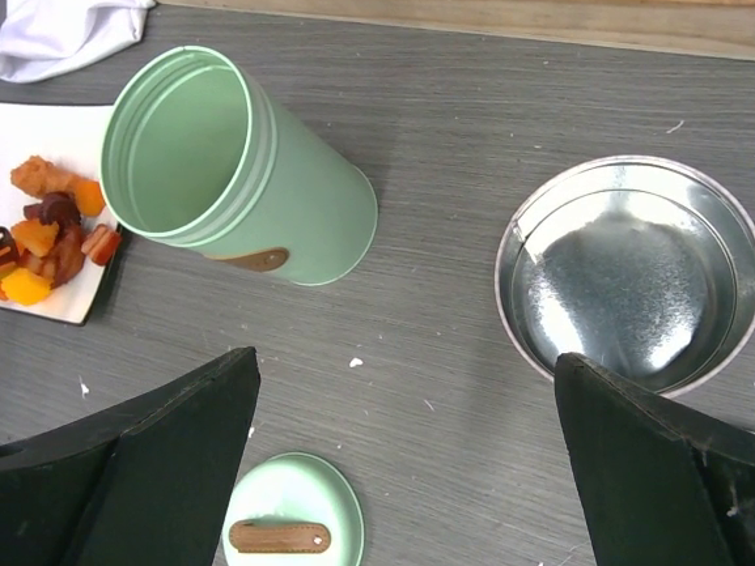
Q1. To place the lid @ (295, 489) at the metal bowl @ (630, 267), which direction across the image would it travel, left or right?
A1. Right

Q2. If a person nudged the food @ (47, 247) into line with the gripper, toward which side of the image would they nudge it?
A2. Right

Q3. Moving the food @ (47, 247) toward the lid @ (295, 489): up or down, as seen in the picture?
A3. Down

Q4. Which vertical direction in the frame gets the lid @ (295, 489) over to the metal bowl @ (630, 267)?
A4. Up

